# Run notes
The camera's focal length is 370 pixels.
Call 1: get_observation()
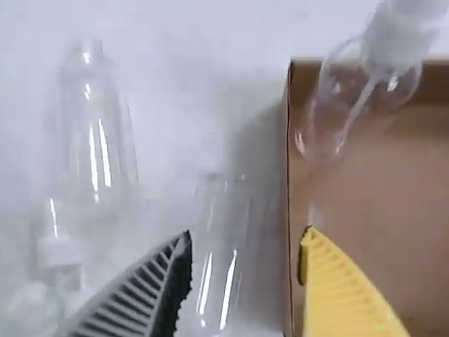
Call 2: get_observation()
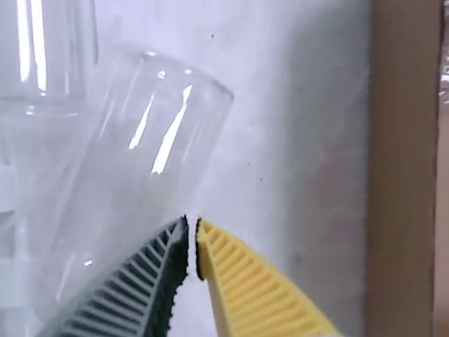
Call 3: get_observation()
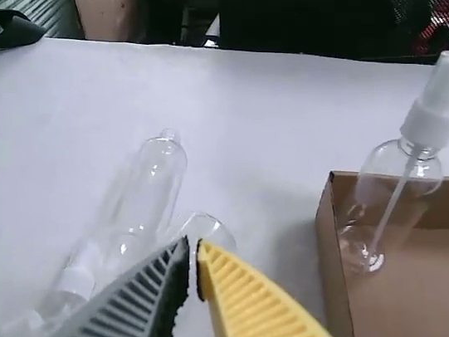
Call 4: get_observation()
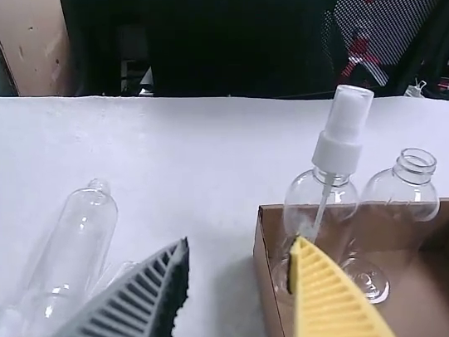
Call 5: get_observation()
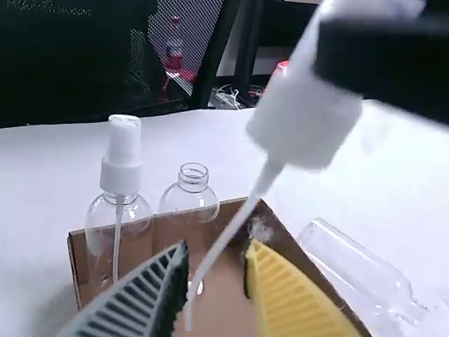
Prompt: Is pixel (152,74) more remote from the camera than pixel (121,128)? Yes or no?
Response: Yes

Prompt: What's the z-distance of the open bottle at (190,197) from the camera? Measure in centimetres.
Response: 24.5

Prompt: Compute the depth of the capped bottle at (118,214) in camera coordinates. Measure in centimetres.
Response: 22.1

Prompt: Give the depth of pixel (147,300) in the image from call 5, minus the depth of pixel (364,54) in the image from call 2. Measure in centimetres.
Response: -6.3

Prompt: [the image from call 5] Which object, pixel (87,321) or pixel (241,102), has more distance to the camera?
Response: pixel (241,102)

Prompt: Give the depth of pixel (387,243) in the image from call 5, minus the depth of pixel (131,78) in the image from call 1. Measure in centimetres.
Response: 12.1

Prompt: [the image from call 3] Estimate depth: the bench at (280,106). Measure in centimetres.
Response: 39.0

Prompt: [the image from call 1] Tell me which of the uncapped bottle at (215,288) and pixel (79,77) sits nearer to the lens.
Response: uncapped bottle at (215,288)

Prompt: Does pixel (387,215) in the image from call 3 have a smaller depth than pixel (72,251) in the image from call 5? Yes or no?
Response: Yes

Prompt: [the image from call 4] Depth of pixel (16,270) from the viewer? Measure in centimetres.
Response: 26.8

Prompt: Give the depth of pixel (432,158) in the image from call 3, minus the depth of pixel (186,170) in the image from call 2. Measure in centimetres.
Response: 3.4

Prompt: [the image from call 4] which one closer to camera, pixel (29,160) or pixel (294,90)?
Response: pixel (29,160)

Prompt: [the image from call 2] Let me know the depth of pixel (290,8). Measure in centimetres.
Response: 15.5

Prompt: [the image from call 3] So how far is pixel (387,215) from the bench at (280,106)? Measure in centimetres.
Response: 19.9

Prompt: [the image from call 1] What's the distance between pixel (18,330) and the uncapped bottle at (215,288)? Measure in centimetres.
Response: 11.5

